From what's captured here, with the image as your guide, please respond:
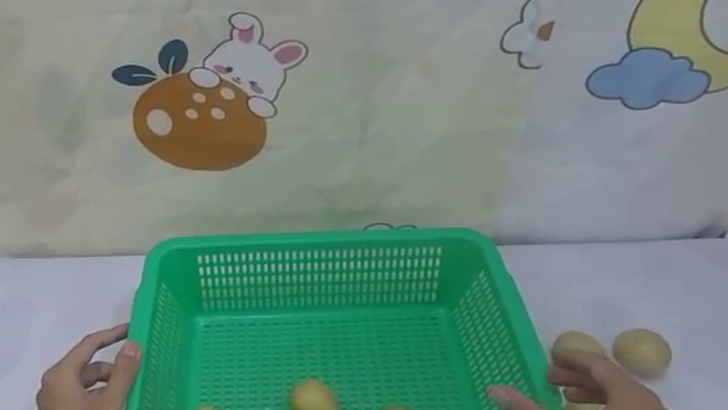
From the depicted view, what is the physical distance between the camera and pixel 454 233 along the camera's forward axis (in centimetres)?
70.1

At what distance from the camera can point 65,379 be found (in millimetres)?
516

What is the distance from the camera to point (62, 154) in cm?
62.6

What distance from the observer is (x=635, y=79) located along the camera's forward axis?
2.156 feet

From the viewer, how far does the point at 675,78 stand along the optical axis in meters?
0.653

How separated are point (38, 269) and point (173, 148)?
282 millimetres

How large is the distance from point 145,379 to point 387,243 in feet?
0.901

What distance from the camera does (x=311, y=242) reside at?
0.682 m

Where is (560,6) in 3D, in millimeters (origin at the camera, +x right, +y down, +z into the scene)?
(173, -196, 587)

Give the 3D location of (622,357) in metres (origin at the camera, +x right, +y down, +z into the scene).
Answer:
(0.244, 0.158, 0.696)

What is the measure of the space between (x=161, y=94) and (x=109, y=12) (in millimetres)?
103

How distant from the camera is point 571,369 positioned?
52.5 cm

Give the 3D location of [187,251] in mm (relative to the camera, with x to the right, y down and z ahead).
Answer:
(-175, 51, 643)

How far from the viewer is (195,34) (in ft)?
1.786

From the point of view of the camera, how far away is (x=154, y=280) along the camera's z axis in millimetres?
618

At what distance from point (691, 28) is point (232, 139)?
17.14 inches
